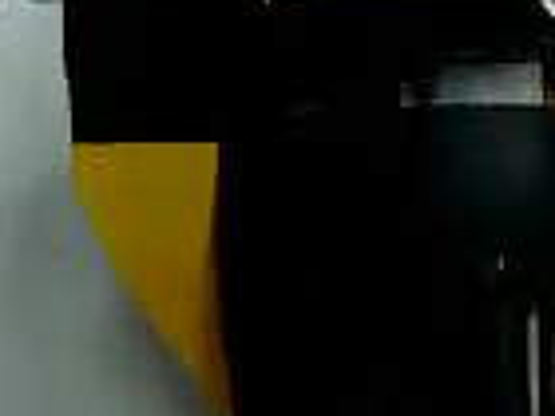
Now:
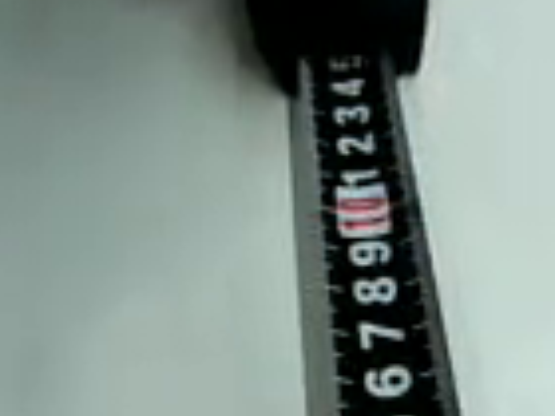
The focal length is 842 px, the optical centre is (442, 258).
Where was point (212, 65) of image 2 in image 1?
out of view
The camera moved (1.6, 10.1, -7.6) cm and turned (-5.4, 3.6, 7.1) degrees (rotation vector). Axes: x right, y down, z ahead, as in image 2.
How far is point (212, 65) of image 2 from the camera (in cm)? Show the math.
Same point in image 1: out of view, so can't triangulate
Estimated depth ≈ 22.4 cm
